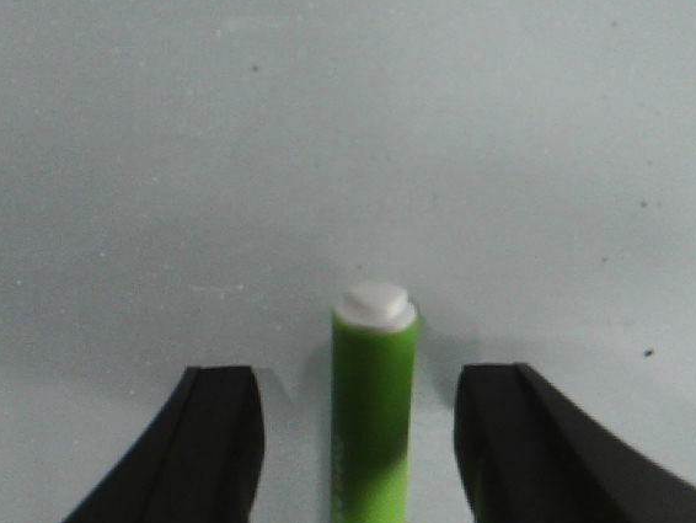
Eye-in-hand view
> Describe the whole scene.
A green cylindrical object with a white stepped tip stands out against a plain grey surface marked with small dark specks. Two dark gripper fingers reach in from the bottom edge, one on each side of it.
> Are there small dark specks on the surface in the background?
Yes, small dark specks are scattered across it.
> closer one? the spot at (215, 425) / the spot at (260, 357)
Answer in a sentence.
The spot at (215, 425) is in front.
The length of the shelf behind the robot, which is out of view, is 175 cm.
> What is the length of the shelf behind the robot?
The shelf behind the robot is 175 cm long.
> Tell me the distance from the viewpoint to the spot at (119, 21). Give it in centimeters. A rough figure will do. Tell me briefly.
Looks like 11 centimetres.
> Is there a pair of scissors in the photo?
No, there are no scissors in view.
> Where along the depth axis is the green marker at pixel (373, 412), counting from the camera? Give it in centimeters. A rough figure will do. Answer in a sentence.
Its depth is about 12 centimetres.
